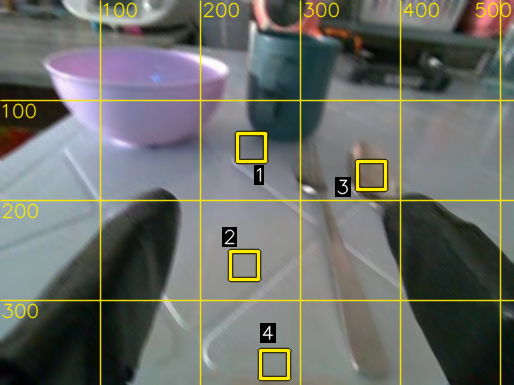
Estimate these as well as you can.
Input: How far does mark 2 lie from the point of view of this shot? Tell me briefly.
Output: It's about 173 mm away.
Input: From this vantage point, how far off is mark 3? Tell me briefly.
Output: Around 251 mm.
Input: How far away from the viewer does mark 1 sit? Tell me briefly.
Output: 295 mm, roughly.
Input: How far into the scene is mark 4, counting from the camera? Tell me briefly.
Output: I'd say 129 mm.
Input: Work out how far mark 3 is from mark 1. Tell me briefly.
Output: I get 107 mm.
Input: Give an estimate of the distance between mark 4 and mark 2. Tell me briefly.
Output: About 55 mm, straight-line.
